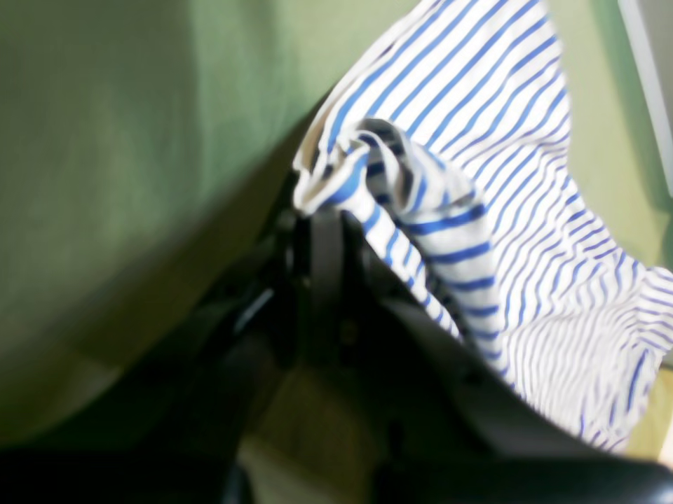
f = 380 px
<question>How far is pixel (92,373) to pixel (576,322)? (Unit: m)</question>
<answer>0.46 m</answer>
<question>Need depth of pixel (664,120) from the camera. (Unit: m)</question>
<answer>0.59 m</answer>
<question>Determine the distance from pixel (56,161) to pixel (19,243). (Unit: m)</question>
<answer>0.04 m</answer>
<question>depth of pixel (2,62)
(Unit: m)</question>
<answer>0.15 m</answer>
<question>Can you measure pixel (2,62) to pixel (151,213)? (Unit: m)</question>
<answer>0.08 m</answer>
